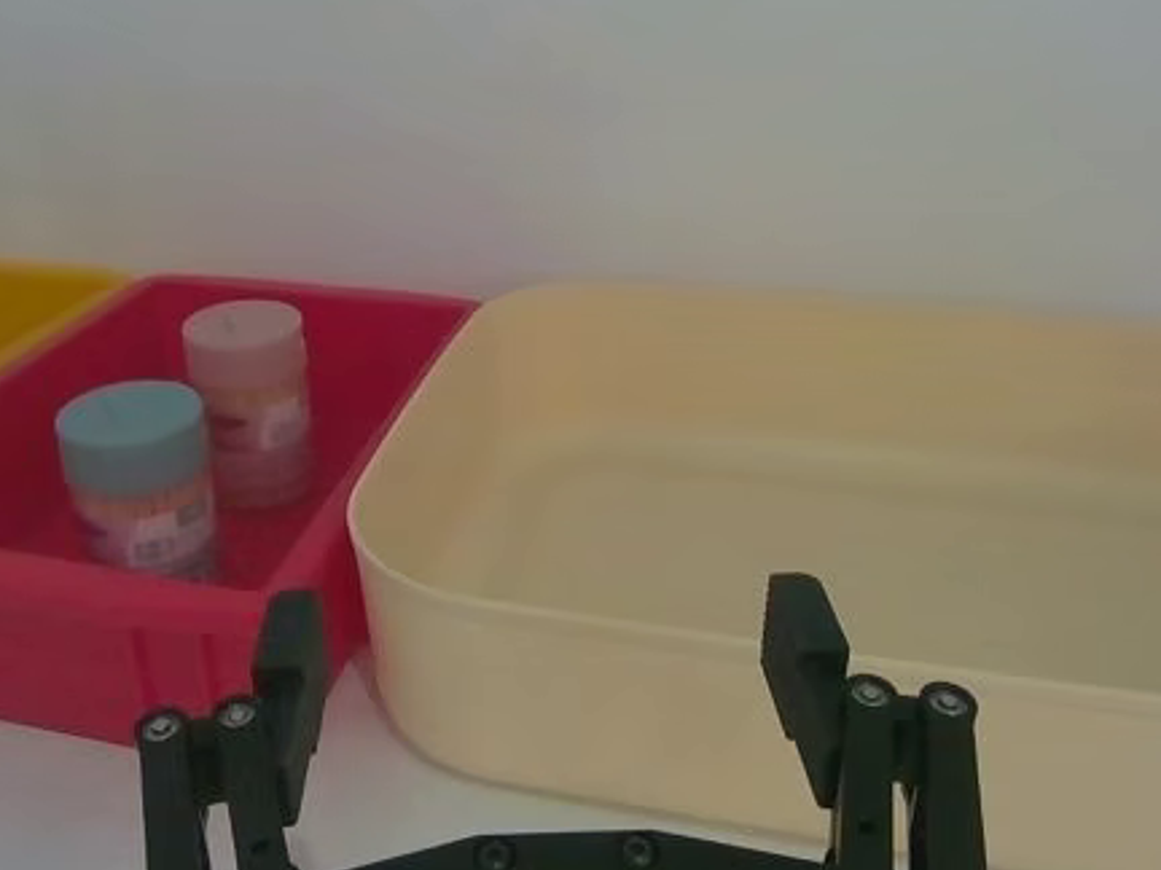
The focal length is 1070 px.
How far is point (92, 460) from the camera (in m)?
0.35
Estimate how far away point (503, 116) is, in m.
0.52
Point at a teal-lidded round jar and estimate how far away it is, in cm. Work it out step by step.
Pixel: (133, 441)
Edge pixels: (71, 487), (207, 475)
Size in pixels = √((207 − 71)² + (487 − 475)²) = 137 px
True size ≈ 4.5 cm
Depth = focal length × true size / size in pixels = 1070 × 4.5 / 137 = 35.1 cm
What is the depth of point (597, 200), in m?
0.52
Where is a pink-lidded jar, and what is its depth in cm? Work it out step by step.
Pixel: (245, 355)
Edge pixels: (241, 301), (255, 504)
Size in pixels = √((255 − 241)² + (504 − 301)²) = 203 px
True size ≈ 8.7 cm
Depth = focal length × true size / size in pixels = 1070 × 8.7 / 203 = 45.9 cm
